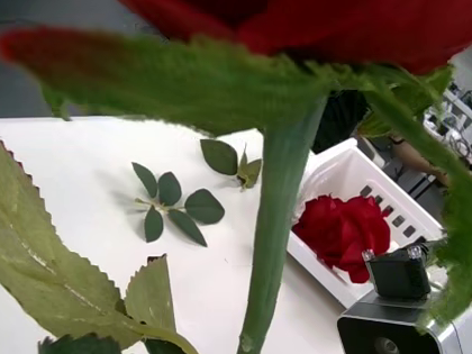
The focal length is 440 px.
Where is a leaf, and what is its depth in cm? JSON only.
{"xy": [201, 205], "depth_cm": 54.7}
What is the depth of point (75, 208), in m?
0.43
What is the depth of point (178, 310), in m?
0.42
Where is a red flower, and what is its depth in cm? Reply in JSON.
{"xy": [336, 233], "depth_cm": 55.2}
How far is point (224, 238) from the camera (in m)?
0.54
